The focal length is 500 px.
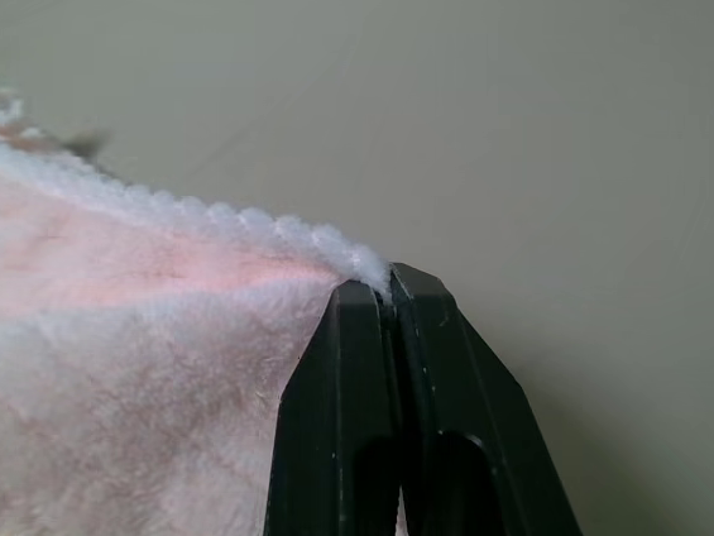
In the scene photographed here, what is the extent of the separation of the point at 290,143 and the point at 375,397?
150 millimetres

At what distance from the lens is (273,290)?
0.094 m

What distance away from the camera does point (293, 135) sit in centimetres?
19.8

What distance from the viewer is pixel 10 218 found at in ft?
0.418

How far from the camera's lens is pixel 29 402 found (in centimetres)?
8.5

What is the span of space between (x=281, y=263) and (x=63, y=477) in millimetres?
53

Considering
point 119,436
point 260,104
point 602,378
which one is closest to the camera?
point 119,436

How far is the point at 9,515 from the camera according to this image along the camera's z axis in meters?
0.078

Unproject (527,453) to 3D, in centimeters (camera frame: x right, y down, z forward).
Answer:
(2.0, 2.2, 6.0)

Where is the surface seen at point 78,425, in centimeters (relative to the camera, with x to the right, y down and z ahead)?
(-4.8, 2.7, 8.4)

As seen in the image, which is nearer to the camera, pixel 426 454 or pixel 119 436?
pixel 426 454

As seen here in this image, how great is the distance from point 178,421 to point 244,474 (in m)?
0.015

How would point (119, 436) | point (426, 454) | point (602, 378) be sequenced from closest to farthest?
1. point (426, 454)
2. point (119, 436)
3. point (602, 378)

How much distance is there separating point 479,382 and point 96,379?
66 mm

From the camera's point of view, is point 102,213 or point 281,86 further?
point 281,86

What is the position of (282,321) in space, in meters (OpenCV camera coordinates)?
(-0.014, 0.010, 0.092)

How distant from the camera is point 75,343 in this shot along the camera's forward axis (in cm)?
9.1

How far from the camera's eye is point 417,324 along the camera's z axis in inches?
2.84

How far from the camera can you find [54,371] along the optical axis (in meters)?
0.088

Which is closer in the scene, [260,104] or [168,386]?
[168,386]

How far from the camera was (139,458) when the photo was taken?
0.085 meters

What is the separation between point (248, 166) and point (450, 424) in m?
0.147
